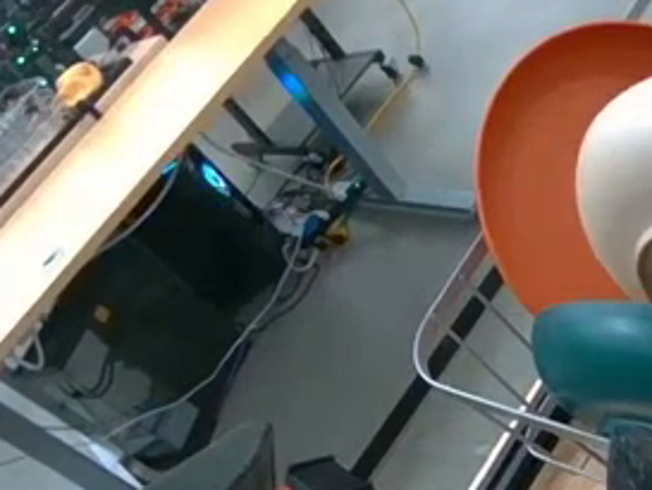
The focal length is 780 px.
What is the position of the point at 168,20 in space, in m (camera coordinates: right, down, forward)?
(-0.545, -0.778, 2.833)

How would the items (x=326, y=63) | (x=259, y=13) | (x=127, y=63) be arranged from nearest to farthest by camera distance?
1. (x=259, y=13)
2. (x=127, y=63)
3. (x=326, y=63)

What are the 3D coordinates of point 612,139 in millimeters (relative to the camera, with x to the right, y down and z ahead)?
(95, -35, 255)

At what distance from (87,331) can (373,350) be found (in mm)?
777

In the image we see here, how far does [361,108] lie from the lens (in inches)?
118.97

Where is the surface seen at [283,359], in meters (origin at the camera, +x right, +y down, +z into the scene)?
(-0.126, 0.347, 2.319)

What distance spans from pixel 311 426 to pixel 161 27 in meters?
1.546

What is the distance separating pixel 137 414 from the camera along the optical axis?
2.196 meters

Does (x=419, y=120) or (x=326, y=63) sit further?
(x=326, y=63)

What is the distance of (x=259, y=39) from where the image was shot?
1.794 meters

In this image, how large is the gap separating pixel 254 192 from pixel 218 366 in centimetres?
93.9

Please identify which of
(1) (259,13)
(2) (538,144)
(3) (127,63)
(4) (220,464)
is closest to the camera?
(4) (220,464)

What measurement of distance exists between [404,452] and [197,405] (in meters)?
0.781

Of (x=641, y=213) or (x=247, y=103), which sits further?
(x=247, y=103)

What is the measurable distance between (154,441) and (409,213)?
101.9cm

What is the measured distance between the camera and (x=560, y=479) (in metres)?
0.451

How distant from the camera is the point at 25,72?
263.1cm

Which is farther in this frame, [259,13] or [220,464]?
[259,13]

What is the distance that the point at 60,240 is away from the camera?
1.728 metres

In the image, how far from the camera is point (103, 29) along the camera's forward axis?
2.747 m

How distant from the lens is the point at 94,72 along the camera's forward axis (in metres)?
2.410

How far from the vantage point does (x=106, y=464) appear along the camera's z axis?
2.131 meters

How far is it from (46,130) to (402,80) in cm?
132.7
